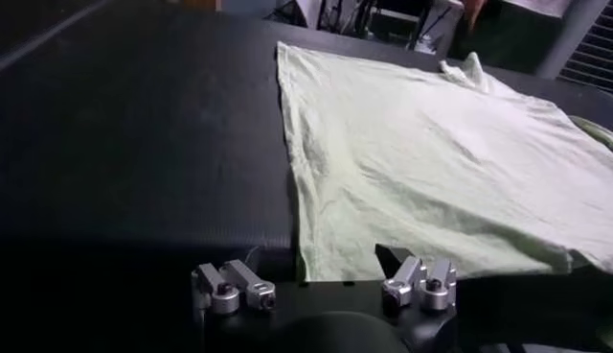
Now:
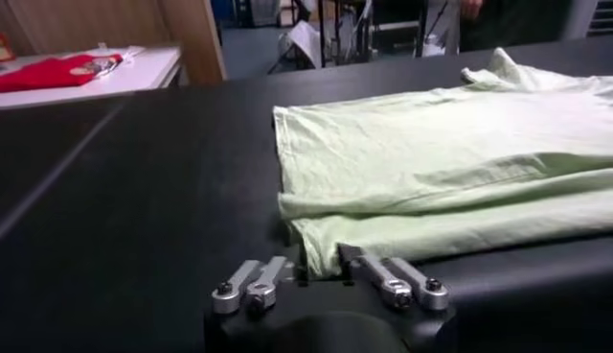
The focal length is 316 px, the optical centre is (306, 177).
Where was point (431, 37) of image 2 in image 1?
[425, 38]
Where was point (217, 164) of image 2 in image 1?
[203, 90]
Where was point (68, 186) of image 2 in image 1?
[39, 66]
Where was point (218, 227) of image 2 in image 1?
[195, 146]
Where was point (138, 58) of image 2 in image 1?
out of view
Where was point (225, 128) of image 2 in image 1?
[215, 58]
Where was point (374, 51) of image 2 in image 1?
[370, 33]
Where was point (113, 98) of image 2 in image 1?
out of view
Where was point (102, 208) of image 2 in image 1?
[76, 98]
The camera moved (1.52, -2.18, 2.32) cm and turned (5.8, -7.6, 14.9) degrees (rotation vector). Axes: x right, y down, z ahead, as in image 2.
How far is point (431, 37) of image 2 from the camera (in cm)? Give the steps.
Match in image 1: (425, 38)
Lens distortion: small
With the camera's turn undone = (425, 38) rotated by (-5.8, 7.6, -14.9) degrees = (432, 37)
Parallax in x = 432 - 431 = 1 px, too small to triangulate
Depth ≈ 322.0 cm
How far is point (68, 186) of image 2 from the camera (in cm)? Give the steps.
Match in image 1: (39, 66)
Lens distortion: small
With the camera's turn undone = (39, 66) rotated by (-5.8, 7.6, -14.9) degrees = (95, 168)
Parallax in x = 95 - 68 = 27 px
Pixels from centre = 95 - 306 = -211 px
Depth = (focal length · move right - pixels from centre · move ahead) / parallax = (316 · 1.52 - (-211) · 2.32) / 27 = (480.32 - (-489.52)) / 27 = 969.84 / 27 = 35.9 cm
